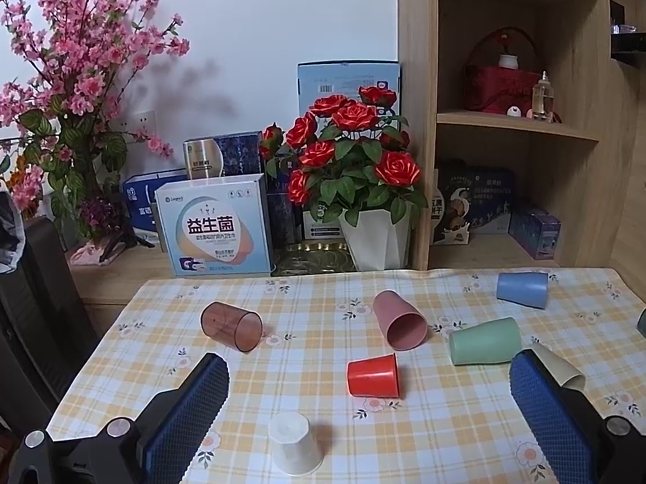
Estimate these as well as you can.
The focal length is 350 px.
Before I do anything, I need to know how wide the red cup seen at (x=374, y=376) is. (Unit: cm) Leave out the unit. 7.0
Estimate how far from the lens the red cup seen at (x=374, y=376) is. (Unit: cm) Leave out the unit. 44.4
